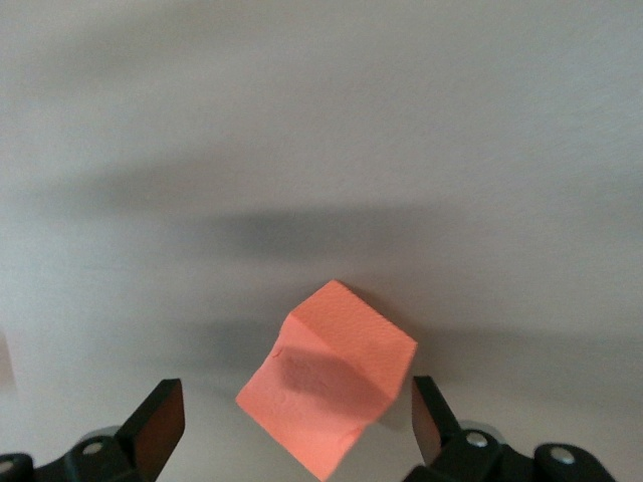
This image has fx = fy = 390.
What distance is point column 182, row 366 from the camera at, in millimeters? Digits only.
280
What distance is the orange block at pixel column 328, row 386 from the camera at, in millimeters? Digits only.
183
What distance is point column 549, row 19 from the camera at, in millimeters? Digits only.
164
What distance is point column 583, row 178 from the camera at, in millimeters? Digits only.
172
What distance is point column 44, row 315 from the camera at, in millimeters? Digits only.
336
What distance is point column 541, row 422 from the camera at, in millimeters? Digits only.
196
